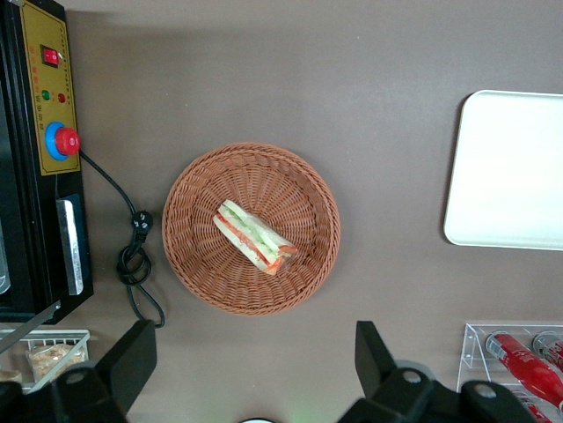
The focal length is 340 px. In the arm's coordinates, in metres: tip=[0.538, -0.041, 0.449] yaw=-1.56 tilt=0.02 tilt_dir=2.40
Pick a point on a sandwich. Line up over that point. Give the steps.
Sandwich: at (256, 238)
Where the gripper would land: (279, 201)
Gap right in the picture ≈ -0.033 m
Gap up in the picture ≈ -0.046 m
Picture right, in the arm's axes = (cos(yaw), sin(yaw)) = (cos(-1.56), sin(-1.56)) = (0.011, -1.000)
Picture up, in the arm's axes = (-sin(yaw), cos(yaw)) = (1.000, 0.011)
Move = gap right × picture right + gap up × picture up = -0.033 × (0.011, -1.000) + (-0.046) × (1.000, 0.011) = (-0.046, 0.032) m
New position = tip + move = (0.538, -0.041) + (-0.046, 0.032) = (0.492, -0.009) m
Distance to move = √((-0.046)² + 0.032²) = 0.056 m
Lined up already (within 0.02 m)? 0.056 ≥ 0.02, so no
